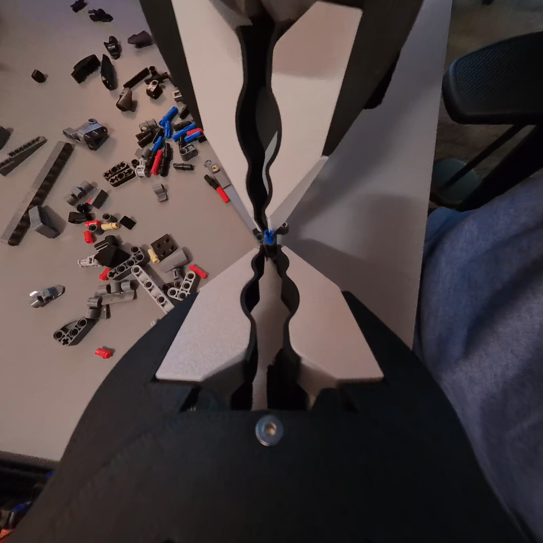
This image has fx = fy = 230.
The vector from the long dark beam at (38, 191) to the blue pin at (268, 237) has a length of 21.3 cm.
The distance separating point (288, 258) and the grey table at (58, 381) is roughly 19.1 cm.
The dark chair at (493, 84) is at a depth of 20.9 cm.
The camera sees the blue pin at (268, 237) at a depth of 13.6 cm.
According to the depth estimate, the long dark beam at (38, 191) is 19.6 cm from the camera.
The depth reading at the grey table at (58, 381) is 16.5 cm.
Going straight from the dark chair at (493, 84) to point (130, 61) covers 35.6 cm.
